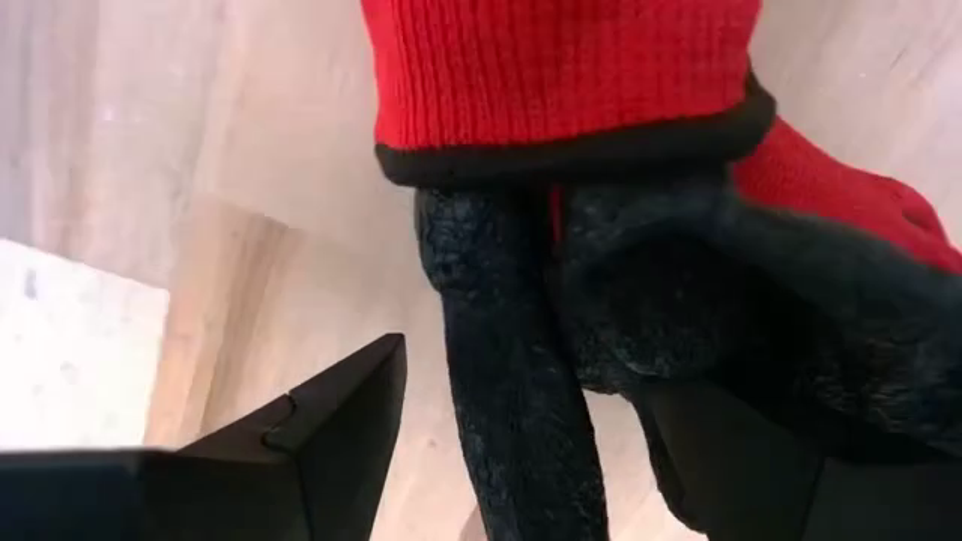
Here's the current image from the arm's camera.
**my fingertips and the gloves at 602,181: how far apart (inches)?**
2.3 inches.

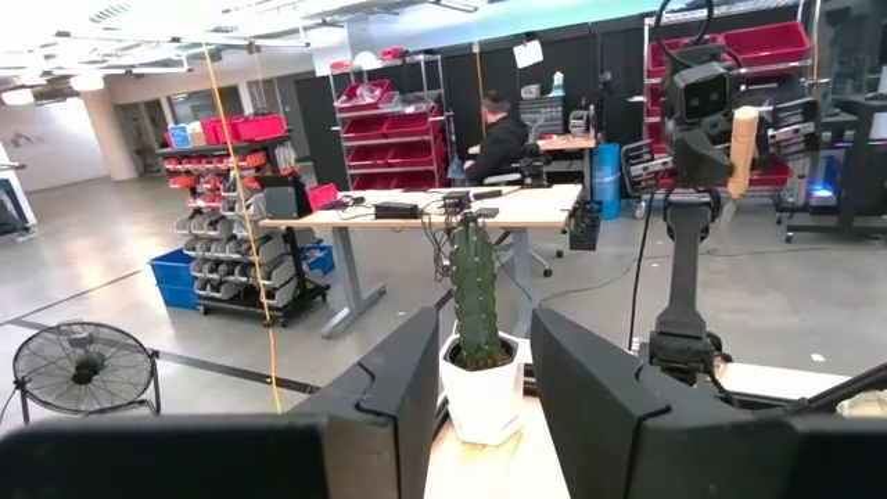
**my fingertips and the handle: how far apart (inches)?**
14.9 inches.

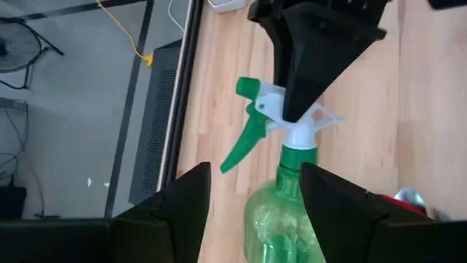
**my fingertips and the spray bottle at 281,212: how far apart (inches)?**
3.7 inches.

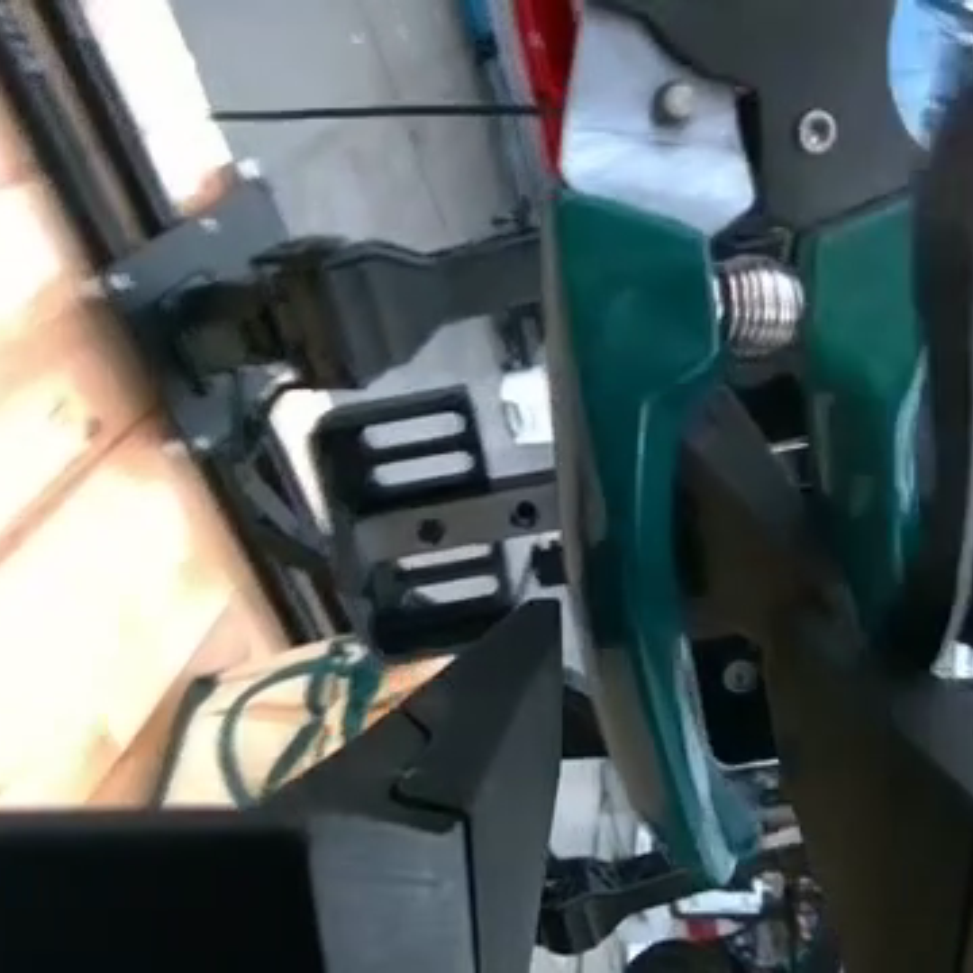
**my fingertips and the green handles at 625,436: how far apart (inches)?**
1.1 inches.

